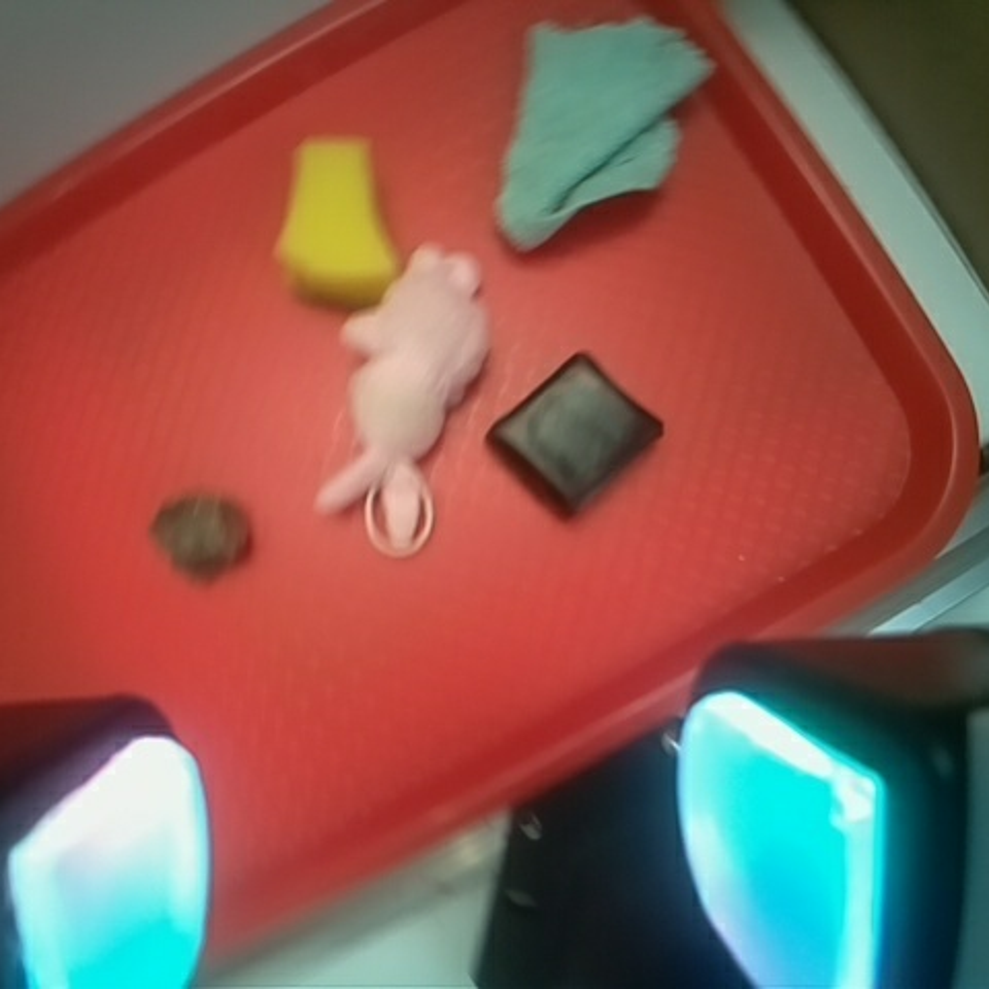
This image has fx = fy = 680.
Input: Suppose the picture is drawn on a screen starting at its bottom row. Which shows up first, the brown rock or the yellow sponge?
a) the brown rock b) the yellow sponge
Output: a) the brown rock
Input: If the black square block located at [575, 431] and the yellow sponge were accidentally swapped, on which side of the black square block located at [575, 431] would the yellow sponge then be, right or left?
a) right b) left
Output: a) right
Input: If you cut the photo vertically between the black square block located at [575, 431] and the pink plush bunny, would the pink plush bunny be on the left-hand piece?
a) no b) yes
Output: b) yes
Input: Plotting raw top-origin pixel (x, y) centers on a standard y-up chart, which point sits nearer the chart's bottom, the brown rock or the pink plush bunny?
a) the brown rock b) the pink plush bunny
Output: b) the pink plush bunny
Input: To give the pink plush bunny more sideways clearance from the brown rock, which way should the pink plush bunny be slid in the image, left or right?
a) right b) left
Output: a) right
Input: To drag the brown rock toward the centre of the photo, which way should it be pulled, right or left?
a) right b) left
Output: a) right
